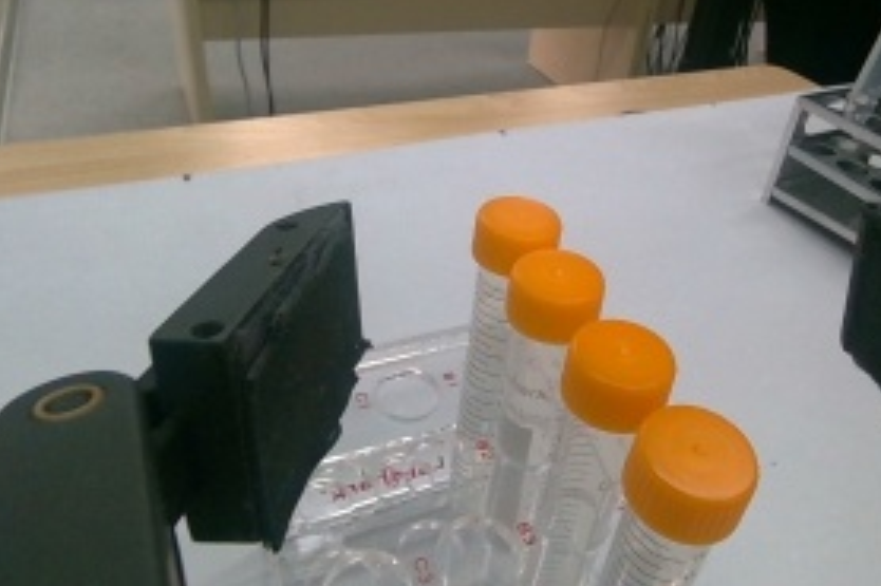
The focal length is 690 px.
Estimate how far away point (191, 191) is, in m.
0.37
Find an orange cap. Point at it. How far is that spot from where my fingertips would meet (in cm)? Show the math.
Where the fingertips would meet: at (592, 246), depth ≈ 11.2 cm
Orange cap: at (692, 470), depth ≈ 11.0 cm
Forward = object depth − fingertip depth = 11.0 − 11.2 = -0.2 cm
Right of the fingertips ≈ 1.6 cm
Down from the fingertips ≈ 3.6 cm
Straight-line distance = √(forward² + right² + down²) = √((-0.2)² + 1.6² + 3.6²) = 3.9 cm
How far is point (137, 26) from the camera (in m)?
2.37
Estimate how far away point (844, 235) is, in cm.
39.6
